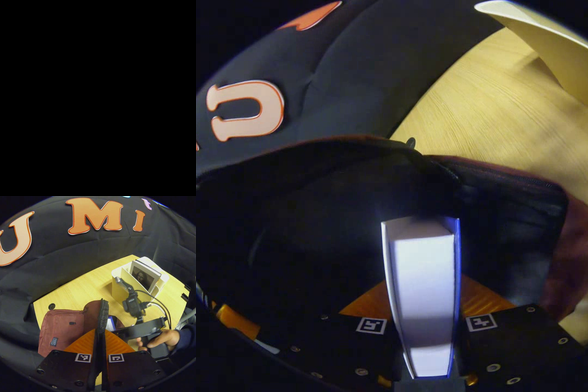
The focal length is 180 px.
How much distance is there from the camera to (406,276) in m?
0.072

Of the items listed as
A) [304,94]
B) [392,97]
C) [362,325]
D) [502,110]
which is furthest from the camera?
[392,97]

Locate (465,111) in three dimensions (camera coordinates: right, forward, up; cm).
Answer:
(13.0, 28.1, 18.4)

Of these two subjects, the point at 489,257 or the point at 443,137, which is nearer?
the point at 489,257

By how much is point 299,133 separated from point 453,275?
0.400 meters

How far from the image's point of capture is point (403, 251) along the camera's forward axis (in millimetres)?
73

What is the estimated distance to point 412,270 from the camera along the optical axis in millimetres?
72

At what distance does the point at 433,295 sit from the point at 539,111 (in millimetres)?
278

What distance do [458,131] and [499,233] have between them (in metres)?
0.218

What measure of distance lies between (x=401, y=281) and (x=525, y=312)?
0.067 metres

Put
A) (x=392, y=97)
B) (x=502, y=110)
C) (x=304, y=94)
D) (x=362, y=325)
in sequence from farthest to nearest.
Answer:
(x=392, y=97)
(x=304, y=94)
(x=502, y=110)
(x=362, y=325)

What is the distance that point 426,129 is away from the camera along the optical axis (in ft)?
1.221

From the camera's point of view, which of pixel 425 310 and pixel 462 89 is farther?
pixel 462 89

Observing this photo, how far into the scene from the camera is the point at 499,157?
22.7 cm

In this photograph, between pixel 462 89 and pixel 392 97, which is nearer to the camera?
pixel 462 89

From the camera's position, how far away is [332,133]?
38.0 cm

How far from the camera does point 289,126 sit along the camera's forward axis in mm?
308

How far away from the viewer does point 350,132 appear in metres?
0.406

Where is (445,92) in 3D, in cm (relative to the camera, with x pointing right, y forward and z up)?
(10.6, 32.5, 26.8)

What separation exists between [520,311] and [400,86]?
0.511 metres

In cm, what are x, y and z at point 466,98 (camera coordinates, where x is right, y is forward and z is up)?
(13.4, 27.7, 21.8)

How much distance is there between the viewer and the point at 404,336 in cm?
6.9

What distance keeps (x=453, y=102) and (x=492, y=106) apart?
0.317ft
